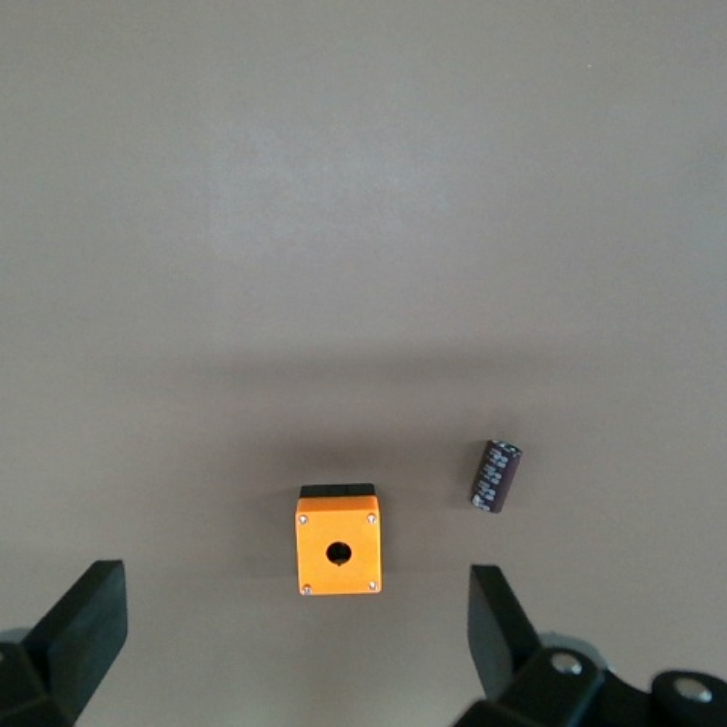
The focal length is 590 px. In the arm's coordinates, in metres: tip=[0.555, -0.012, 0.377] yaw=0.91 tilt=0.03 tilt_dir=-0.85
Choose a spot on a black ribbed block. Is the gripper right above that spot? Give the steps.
Black ribbed block: at (496, 474)
Spot straight below the gripper: (327, 371)
Gap right in the picture ~ 0.152 m
Gap up in the picture ~ -0.095 m
Picture right, in the arm's axes = (cos(yaw), sin(yaw)) = (cos(0.91), sin(0.91)) = (0.614, 0.790)
Picture up, in the arm's axes = (-sin(yaw), cos(yaw)) = (-0.790, 0.614)
Move = gap right * picture right + gap up * picture up = 0.152 * (0.614, 0.790) + (-0.095) * (-0.790, 0.614) = (0.168, 0.062) m
New position = tip + move = (0.555, -0.012) + (0.168, 0.062) = (0.723, 0.050) m
Length of the move = sqrt(0.168**2 + 0.062**2) = 0.179 m
Lined up (within 0.02 m)? 0.179 >= 0.02, so no
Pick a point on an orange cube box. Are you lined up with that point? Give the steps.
Orange cube box: at (338, 541)
Spot straight below the gripper: (327, 371)
Gap right in the picture ~ 0.007 m
Gap up in the picture ~ -0.140 m
Picture right, in the arm's axes = (cos(yaw), sin(yaw)) = (cos(0.91), sin(0.91)) = (0.614, 0.790)
Picture up, in the arm's axes = (-sin(yaw), cos(yaw)) = (-0.790, 0.614)
Move = gap right * picture right + gap up * picture up = 0.007 * (0.614, 0.790) + (-0.140) * (-0.790, 0.614) = (0.115, -0.080) m
New position = tip + move = (0.555, -0.012) + (0.115, -0.080) = (0.670, -0.092) m
Length of the move = sqrt(0.115**2 + (-0.080)**2) = 0.140 m
Lined up (within 0.02 m)? 0.140 >= 0.02, so no
